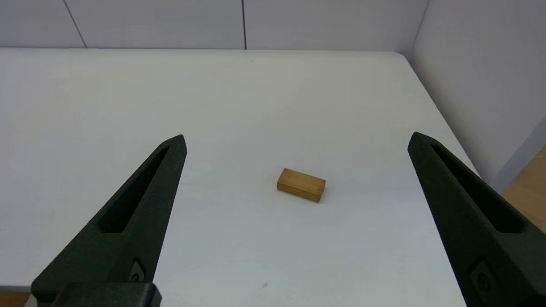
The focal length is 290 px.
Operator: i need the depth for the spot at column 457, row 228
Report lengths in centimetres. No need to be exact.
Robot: around 9 cm
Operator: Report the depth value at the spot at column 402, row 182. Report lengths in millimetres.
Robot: around 391 mm
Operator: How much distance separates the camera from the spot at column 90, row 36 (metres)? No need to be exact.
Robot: around 0.65 m
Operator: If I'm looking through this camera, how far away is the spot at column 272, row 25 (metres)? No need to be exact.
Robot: around 0.62 m
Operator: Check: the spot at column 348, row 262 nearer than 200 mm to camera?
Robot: no
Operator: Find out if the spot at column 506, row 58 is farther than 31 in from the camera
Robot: no
